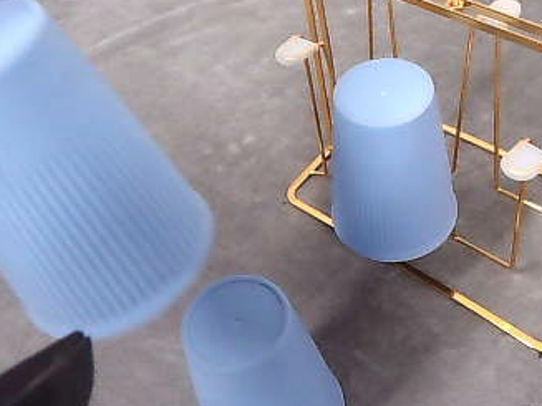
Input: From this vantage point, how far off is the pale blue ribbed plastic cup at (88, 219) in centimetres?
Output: Around 23.9 centimeters.
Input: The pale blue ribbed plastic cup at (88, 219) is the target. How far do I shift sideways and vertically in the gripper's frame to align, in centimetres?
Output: It's 7.7 centimeters to the left and 2.7 centimeters down.
